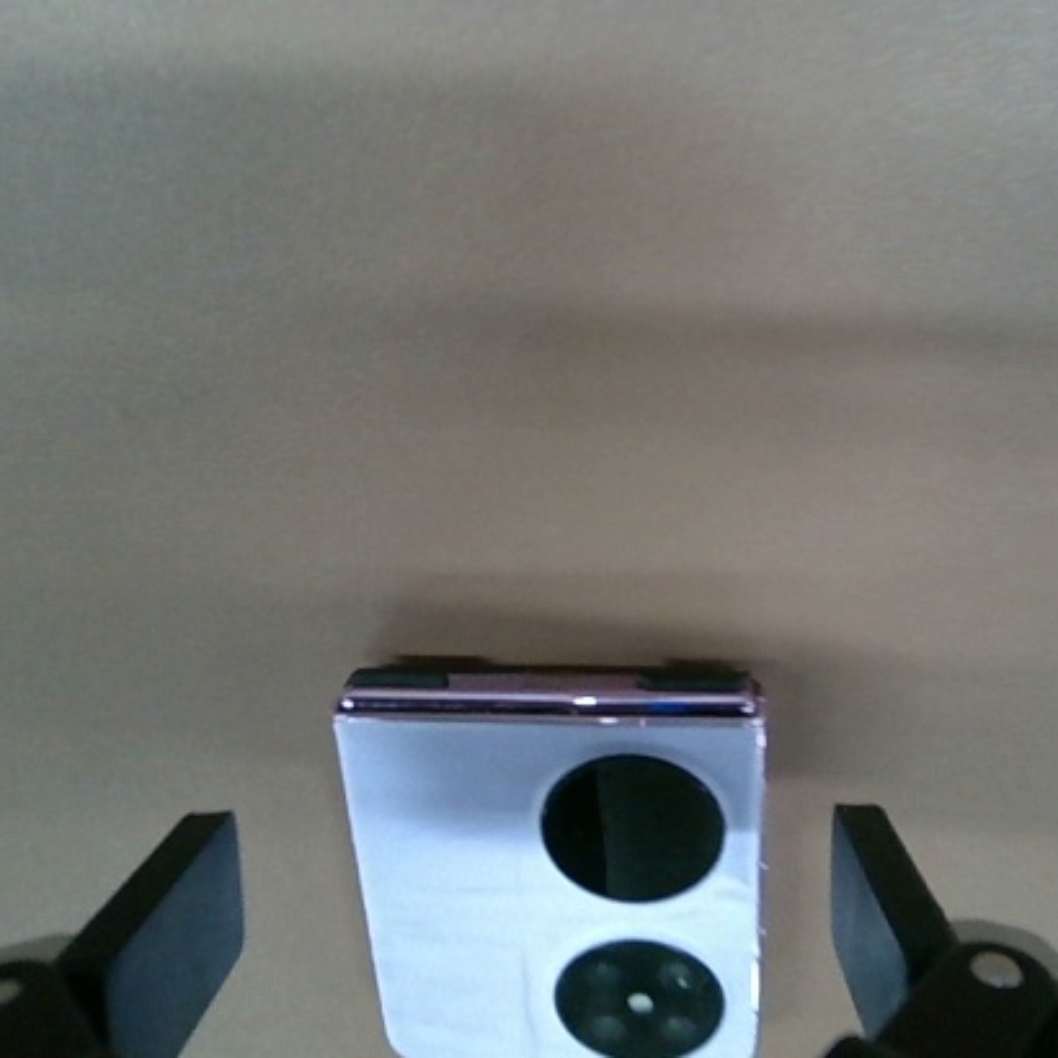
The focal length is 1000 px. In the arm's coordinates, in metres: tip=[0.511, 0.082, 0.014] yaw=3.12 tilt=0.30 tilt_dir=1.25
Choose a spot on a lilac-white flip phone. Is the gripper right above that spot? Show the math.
Lilac-white flip phone: at (553, 865)
Spot straight below the gripper: (547, 799)
Offset right in the picture ≈ 0.000 m
Offset up in the picture ≈ -0.014 m
Picture right, in the arm's axes = (cos(yaw), sin(yaw)) = (cos(3.12), sin(3.12)) = (-1.000, 0.022)
Picture up, in the arm's axes = (-sin(yaw), cos(yaw)) = (-0.022, -1.000)
Move = offset right · picture right + offset up · picture up = 0.000 · (-1.000, 0.022) + (-0.014) · (-0.022, -1.000) = (0.000, 0.014) m
Goal = tip + move = (0.511, 0.082) + (0.000, 0.014) = (0.511, 0.096) m
Length of the move = √(0.000² + 0.014²) = 0.014 m
Lined up (within 0.02 m)? 0.014 < 0.02, so yes
